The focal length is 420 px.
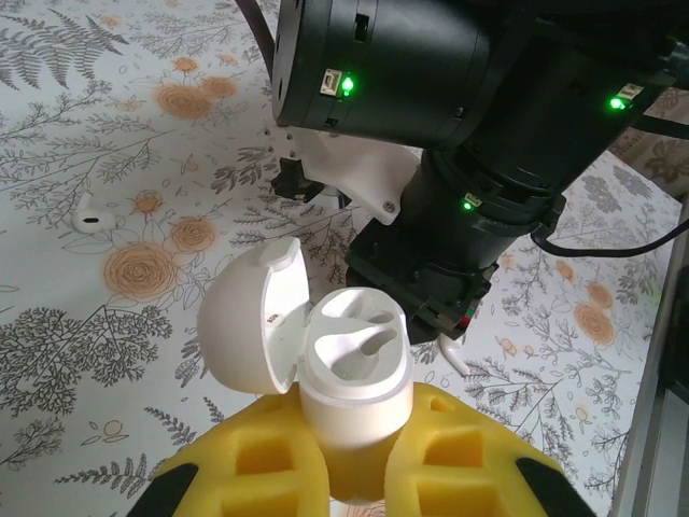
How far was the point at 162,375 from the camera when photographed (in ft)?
0.720

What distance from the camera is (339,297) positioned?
0.093 m

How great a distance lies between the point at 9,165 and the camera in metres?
0.261

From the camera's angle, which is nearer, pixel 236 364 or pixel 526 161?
pixel 236 364

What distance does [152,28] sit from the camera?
15.70 inches

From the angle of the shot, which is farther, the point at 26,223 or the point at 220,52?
the point at 220,52

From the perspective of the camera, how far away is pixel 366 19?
0.342ft

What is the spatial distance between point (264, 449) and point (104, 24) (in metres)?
0.447

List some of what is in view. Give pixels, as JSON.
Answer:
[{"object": "white charging case", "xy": [355, 377]}]

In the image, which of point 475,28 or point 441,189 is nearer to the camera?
point 475,28

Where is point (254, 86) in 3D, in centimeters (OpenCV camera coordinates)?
(-8.9, -16.4, 39.8)

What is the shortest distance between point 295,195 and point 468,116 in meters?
0.109

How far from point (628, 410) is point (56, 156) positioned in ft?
1.474

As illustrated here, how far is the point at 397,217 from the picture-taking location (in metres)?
0.205

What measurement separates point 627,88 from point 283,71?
102 millimetres

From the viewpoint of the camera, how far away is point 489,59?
4.60 inches

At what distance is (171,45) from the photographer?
0.393 metres

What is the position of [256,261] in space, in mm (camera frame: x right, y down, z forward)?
(-16, 0, 75)
